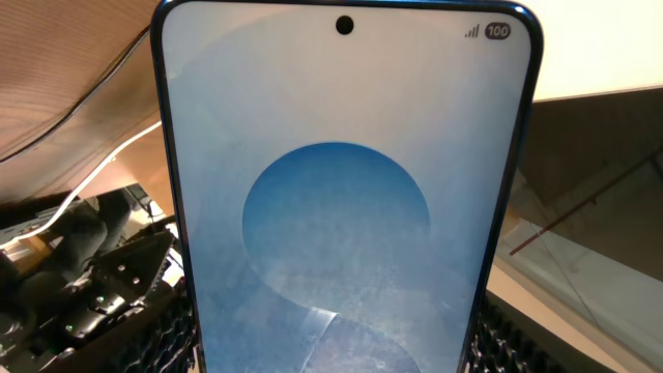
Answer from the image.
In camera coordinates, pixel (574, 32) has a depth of 39 cm.
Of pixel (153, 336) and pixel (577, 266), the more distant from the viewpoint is pixel (577, 266).
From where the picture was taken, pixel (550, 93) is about 50 cm away.
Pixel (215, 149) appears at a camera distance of 8 cm.
